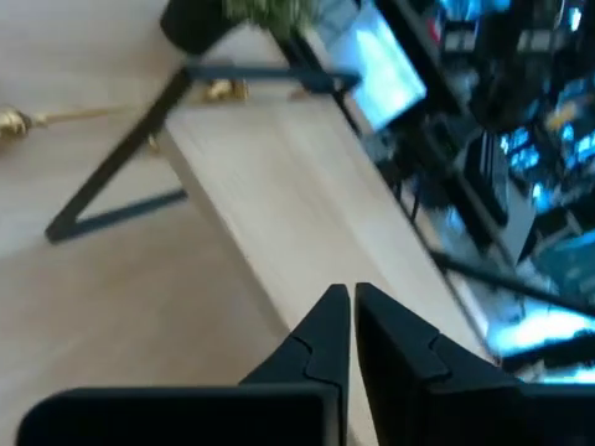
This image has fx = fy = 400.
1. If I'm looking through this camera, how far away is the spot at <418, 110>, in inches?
36.6 in
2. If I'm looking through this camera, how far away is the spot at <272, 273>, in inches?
8.2 in
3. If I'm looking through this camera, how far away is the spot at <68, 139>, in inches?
13.0 in
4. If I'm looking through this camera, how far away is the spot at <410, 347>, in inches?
2.7 in
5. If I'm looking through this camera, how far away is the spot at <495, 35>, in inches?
15.0 in
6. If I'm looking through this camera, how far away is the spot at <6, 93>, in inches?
12.2 in
